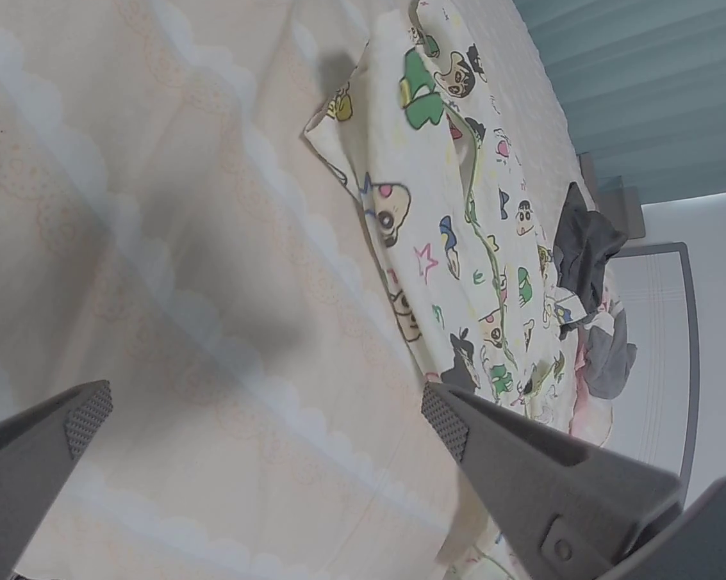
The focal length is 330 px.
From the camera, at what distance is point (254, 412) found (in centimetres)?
14.1

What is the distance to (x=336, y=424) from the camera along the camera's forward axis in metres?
0.182

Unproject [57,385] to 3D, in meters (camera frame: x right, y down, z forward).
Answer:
(-0.098, 0.038, 0.081)

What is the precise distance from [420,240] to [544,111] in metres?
0.819

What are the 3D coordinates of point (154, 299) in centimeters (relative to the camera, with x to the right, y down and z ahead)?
(-7.5, 0.6, 10.5)

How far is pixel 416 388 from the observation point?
9.58 inches

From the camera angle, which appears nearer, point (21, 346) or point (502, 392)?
point (21, 346)

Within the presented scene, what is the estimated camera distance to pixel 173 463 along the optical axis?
0.113 meters

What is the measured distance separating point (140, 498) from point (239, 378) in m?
0.064

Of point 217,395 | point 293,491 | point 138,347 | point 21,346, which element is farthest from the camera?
point 293,491

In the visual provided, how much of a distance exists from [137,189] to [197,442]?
10.4cm

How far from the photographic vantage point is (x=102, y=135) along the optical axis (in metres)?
0.085

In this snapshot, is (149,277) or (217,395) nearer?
(149,277)

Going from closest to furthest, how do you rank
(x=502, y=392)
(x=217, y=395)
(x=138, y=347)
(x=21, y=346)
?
(x=21, y=346), (x=138, y=347), (x=217, y=395), (x=502, y=392)

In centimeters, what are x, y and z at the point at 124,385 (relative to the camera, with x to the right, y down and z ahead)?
(-8.2, 3.8, 9.8)

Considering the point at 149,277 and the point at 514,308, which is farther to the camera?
the point at 514,308

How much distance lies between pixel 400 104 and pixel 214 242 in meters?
0.122

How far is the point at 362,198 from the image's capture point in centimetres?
18.8

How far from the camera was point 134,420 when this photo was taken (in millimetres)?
101

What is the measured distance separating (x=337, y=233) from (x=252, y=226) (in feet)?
0.175

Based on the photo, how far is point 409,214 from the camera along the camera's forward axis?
7.62 inches

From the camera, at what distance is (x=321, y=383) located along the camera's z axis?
6.77 inches

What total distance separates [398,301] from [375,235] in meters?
0.046
